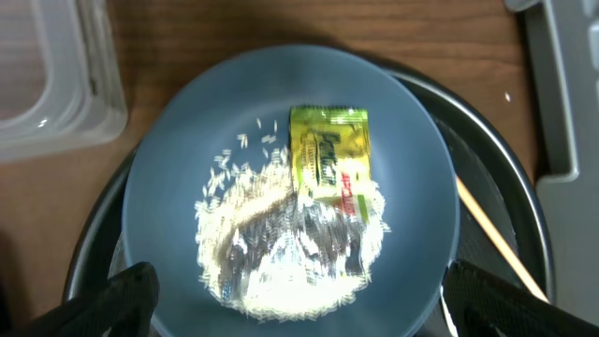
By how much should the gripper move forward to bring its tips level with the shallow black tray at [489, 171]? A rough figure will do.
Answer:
16 centimetres forward.
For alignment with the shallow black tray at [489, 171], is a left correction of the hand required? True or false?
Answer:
false
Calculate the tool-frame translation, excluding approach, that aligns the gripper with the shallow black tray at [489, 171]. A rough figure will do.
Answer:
16 centimetres right / 4 centimetres down.
